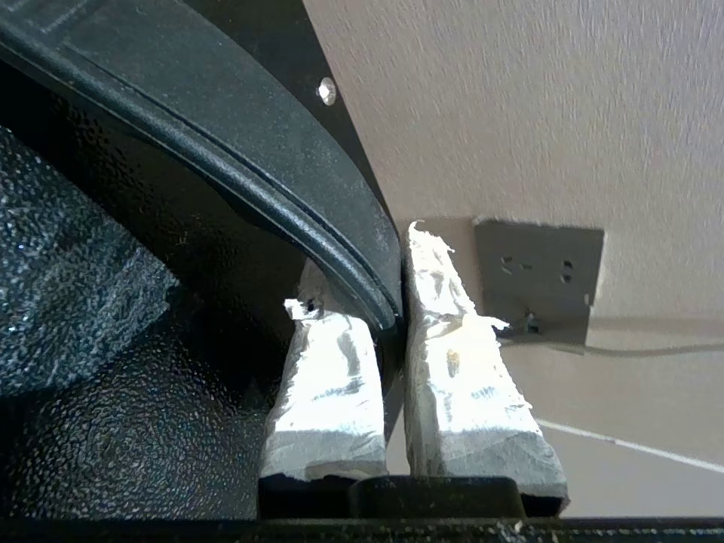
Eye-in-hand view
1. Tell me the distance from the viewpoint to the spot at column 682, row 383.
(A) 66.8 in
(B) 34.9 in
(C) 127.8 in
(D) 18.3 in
D
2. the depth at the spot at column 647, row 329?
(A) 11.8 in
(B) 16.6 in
B
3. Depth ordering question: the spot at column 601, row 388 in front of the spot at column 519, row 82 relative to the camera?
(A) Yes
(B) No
B
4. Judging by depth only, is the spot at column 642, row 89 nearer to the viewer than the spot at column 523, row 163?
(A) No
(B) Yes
B
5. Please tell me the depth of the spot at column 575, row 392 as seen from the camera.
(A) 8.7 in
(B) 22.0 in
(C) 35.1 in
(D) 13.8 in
B
